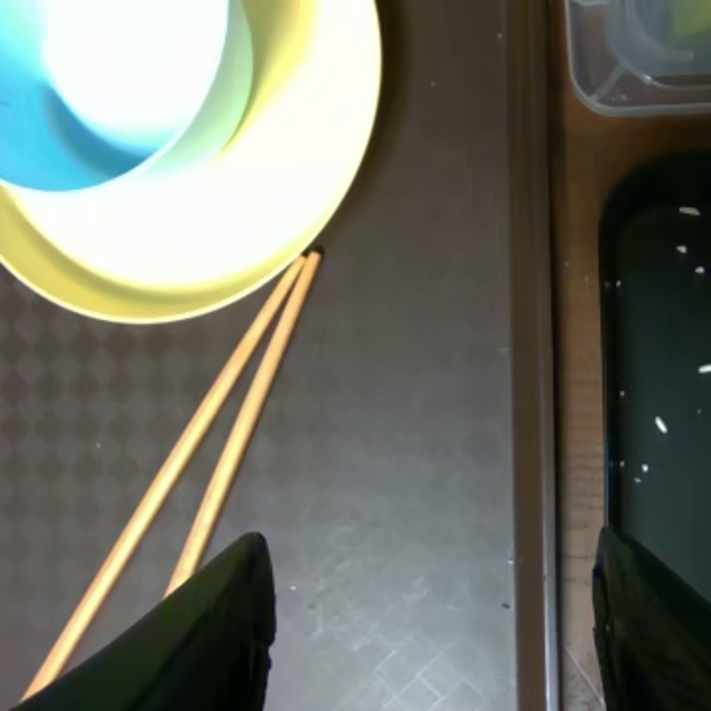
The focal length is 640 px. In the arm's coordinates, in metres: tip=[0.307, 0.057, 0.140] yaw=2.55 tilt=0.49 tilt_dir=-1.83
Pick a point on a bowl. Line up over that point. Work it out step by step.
Bowl: pixel (85, 89)
Spot straight below the gripper: (490, 457)
Error right in the picture ≈ -0.169 m
Error up in the picture ≈ 0.150 m
Picture right, in the arm's axes = (cos(yaw), sin(yaw)) = (cos(2.55), sin(2.55)) = (-0.830, 0.558)
Picture up, in the arm's axes = (-sin(yaw), cos(yaw)) = (-0.558, -0.830)
Move = error right · picture right + error up · picture up = -0.169 · (-0.830, 0.558) + 0.150 · (-0.558, -0.830) = (0.057, -0.219) m
Target = tip + move = (0.307, 0.057) + (0.057, -0.219) = (0.364, -0.162) m
Distance to move = √(0.057² + (-0.219)²) = 0.226 m
Already lined up (within 0.02 m)? 0.226 ≥ 0.02, so no
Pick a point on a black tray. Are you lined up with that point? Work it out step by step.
Black tray: pixel (670, 307)
Spot straight below the gripper: (490, 457)
Error right in the picture ≈ 0.065 m
Error up in the picture ≈ 0.056 m
Picture right, in the arm's axes = (cos(yaw), sin(yaw)) = (cos(2.55), sin(2.55)) = (-0.830, 0.558)
Picture up, in the arm's axes = (-sin(yaw), cos(yaw)) = (-0.558, -0.830)
Move = error right · picture right + error up · picture up = 0.065 · (-0.830, 0.558) + 0.056 · (-0.558, -0.830) = (-0.085, -0.010) m
Target = tip + move = (0.307, 0.057) + (-0.085, -0.010) = (0.222, 0.047) m
Distance to move = √((-0.085)² + (-0.010)²) = 0.086 m
Lined up (within 0.02 m)? 0.086 ≥ 0.02, so no
